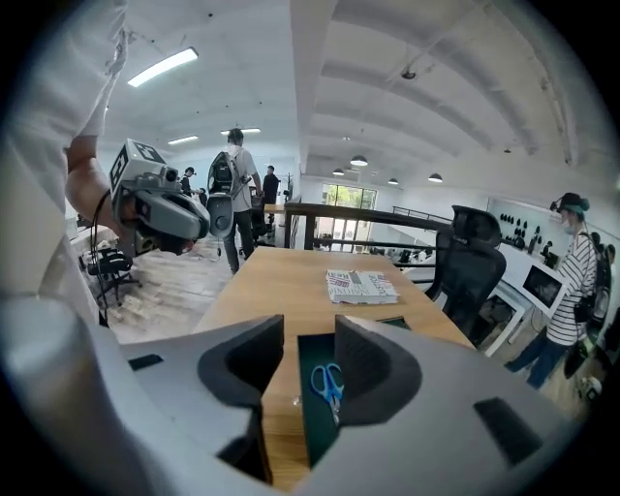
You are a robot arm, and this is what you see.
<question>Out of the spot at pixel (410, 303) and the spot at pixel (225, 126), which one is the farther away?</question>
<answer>The spot at pixel (225, 126)</answer>
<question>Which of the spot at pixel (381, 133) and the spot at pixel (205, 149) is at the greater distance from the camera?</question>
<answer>The spot at pixel (205, 149)</answer>
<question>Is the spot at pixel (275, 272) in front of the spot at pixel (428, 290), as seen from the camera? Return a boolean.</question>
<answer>True</answer>
